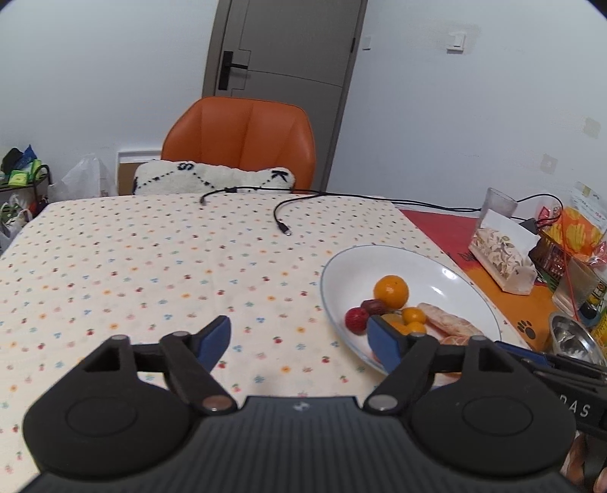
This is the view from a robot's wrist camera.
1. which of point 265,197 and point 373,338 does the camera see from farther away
Point 265,197
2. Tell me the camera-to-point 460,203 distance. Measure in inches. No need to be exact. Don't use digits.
Thirty-seven inches
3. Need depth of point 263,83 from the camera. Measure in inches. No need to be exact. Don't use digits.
Fifty-five inches
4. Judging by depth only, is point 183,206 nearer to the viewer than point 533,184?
Yes
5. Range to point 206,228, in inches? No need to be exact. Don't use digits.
Fifteen inches
